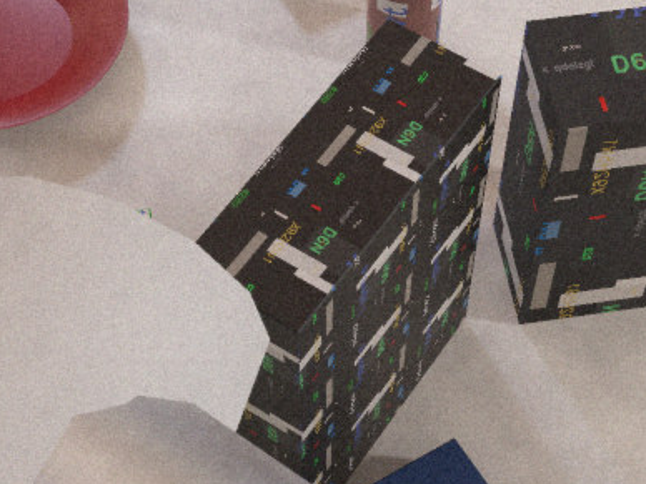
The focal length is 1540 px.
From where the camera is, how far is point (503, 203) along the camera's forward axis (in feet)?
2.71

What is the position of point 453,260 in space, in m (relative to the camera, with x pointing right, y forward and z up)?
(0.063, 0.744, -0.009)

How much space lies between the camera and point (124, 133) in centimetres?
90.0

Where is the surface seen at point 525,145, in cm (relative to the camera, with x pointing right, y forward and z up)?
(9.9, 75.8, 4.7)

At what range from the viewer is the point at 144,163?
888 mm

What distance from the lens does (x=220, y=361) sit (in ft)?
1.24

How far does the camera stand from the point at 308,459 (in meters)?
0.69

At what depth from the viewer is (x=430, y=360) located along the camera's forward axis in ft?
2.64

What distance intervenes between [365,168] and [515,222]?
0.19 meters

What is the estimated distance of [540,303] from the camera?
812mm

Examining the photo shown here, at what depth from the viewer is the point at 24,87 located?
2.997 ft

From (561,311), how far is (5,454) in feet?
1.72

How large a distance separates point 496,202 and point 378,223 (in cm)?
23.8
